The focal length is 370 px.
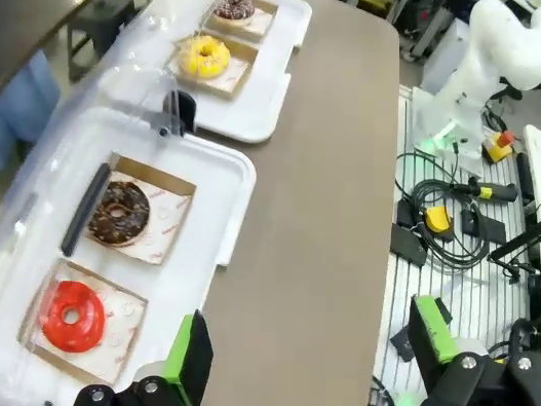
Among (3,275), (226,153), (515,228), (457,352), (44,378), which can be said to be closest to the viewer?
(457,352)

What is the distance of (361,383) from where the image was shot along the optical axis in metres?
0.474

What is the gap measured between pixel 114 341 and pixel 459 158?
0.899 meters

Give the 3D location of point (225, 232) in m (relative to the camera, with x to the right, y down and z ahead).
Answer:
(-0.062, 0.041, 0.507)

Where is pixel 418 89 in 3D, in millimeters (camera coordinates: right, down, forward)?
(436, -334, 1006)

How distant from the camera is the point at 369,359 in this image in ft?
1.620

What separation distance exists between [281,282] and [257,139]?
226 millimetres

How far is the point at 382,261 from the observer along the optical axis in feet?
1.870

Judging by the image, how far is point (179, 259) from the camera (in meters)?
0.493

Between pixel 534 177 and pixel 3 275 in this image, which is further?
pixel 534 177

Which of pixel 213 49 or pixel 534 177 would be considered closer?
pixel 213 49

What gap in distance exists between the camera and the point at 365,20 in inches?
34.37

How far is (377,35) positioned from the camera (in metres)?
0.852

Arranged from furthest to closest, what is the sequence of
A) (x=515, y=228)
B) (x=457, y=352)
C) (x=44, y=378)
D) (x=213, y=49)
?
1. (x=515, y=228)
2. (x=213, y=49)
3. (x=44, y=378)
4. (x=457, y=352)

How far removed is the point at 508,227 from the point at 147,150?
35.35 inches

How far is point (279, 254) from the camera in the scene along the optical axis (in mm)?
537

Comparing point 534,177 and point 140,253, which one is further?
point 534,177

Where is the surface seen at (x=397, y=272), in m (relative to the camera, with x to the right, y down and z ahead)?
(0.263, 0.145, 0.731)

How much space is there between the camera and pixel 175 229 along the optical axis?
508mm

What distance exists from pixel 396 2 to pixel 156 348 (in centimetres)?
252.9

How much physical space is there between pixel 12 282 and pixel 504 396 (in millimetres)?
387

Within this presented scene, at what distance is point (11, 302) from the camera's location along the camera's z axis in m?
0.292

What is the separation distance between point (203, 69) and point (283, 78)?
0.148 metres
